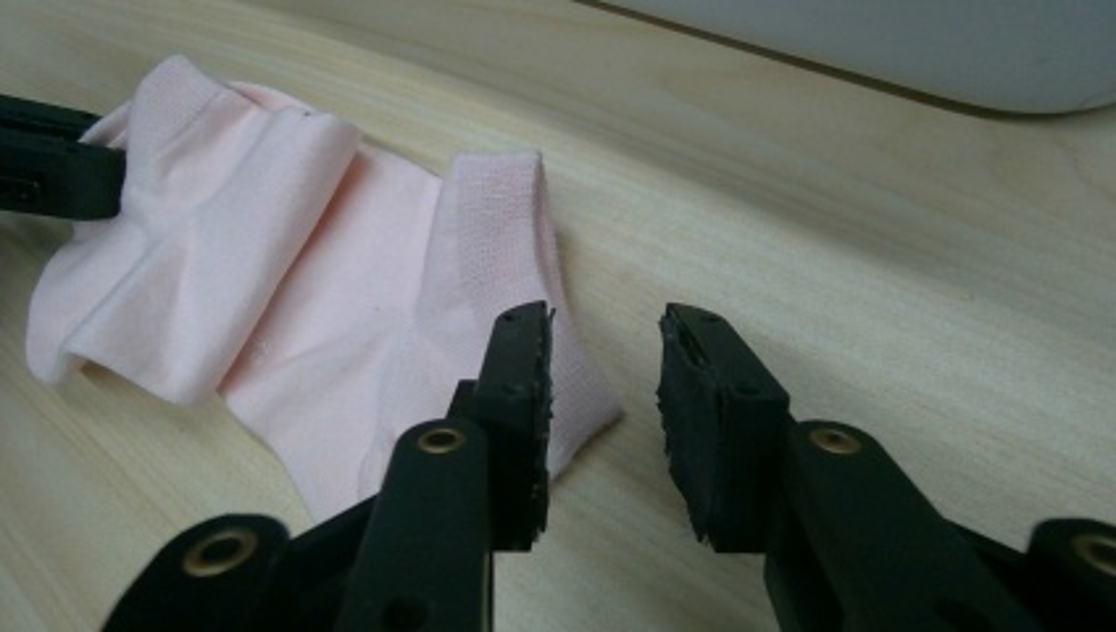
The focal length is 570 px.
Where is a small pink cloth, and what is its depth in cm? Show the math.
Pixel: (301, 275)
Edges: (292, 478), (379, 152)
Size in pixels = sqrt((379 - 292)**2 + (478 - 152)**2) = 337 px
Physical size ~ 9.1 cm
Depth = focal length * physical size / size in pixels = 570 * 9.1 / 337 = 15.4 cm
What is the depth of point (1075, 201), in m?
0.116
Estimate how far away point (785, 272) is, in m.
0.126
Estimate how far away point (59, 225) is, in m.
0.197
